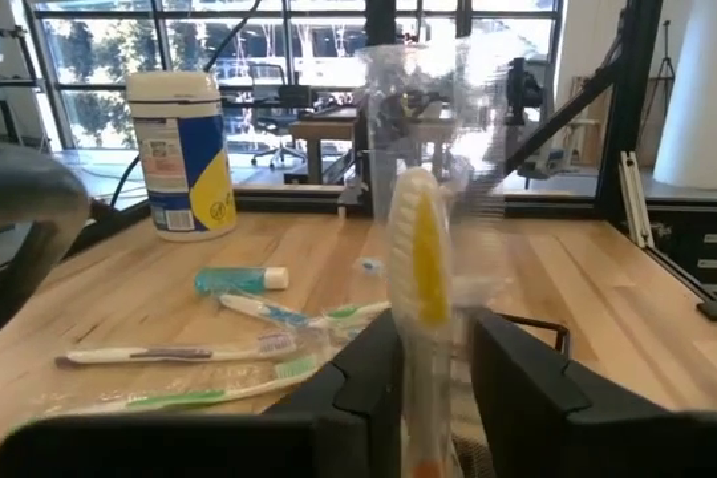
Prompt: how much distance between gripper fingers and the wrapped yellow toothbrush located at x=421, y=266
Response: Approximately 1.0 inches.

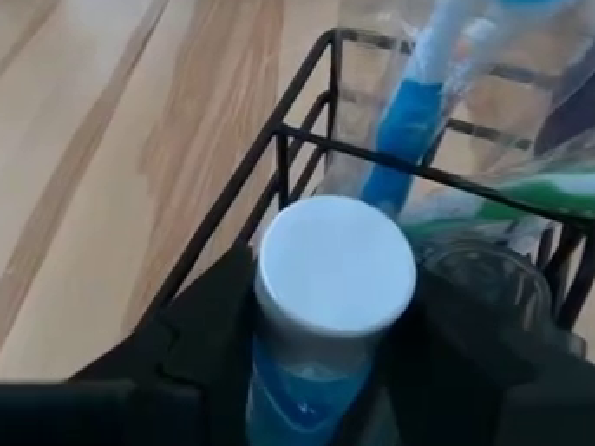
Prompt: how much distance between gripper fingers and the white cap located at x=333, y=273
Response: Approximately 1.2 inches.

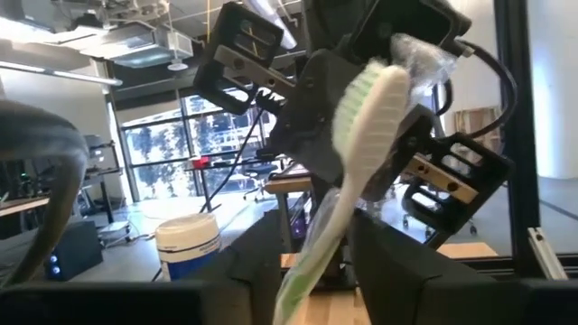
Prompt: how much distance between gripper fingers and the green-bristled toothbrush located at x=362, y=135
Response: Approximately 1.4 inches.

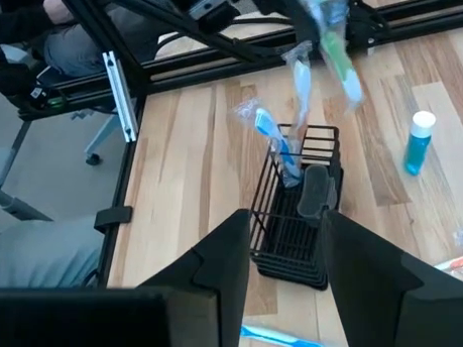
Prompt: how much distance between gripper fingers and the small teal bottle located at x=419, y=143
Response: Approximately 12.3 inches.

